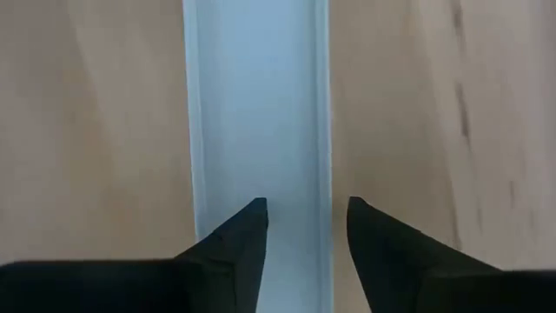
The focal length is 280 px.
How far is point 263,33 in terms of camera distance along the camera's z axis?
11.1 centimetres

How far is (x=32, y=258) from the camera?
0.105m

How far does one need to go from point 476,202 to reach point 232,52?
0.120 meters

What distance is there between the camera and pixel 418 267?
61mm

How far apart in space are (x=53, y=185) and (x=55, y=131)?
0.066 ft

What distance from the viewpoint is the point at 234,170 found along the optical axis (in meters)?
0.113

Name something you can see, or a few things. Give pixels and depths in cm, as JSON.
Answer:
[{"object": "flat white strip", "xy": [256, 113], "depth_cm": 11.2}]

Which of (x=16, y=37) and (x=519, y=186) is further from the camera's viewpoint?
(x=519, y=186)

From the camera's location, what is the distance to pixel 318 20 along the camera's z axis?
111 mm

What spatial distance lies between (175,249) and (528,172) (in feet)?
0.501

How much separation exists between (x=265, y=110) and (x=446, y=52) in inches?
3.10

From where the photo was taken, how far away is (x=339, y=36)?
0.368ft

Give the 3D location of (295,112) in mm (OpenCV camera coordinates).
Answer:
(7, -18, 113)

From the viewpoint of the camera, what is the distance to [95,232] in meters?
0.107

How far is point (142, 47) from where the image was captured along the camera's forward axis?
0.105 metres

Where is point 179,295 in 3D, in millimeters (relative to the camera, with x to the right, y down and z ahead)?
(-13, 18, 36)

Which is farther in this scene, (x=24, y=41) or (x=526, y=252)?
(x=526, y=252)
